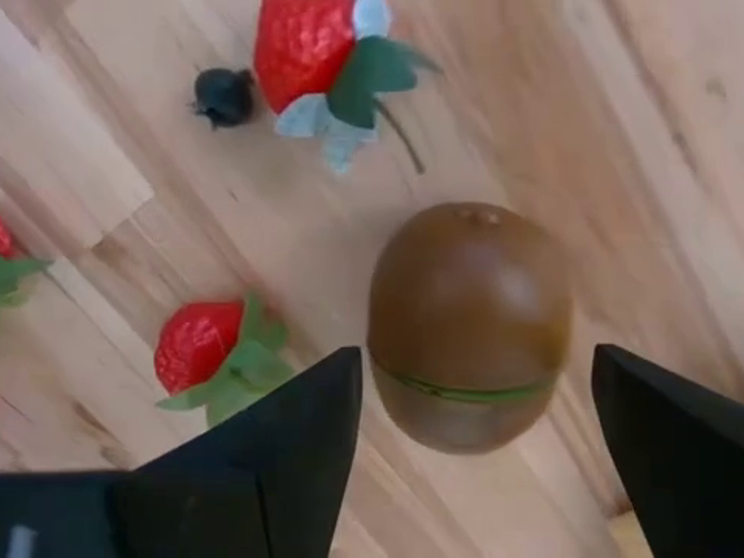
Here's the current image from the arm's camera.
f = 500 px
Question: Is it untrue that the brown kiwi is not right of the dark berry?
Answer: Yes.

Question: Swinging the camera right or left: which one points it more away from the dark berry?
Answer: Right.

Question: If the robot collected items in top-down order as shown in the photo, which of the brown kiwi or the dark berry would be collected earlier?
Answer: The dark berry.

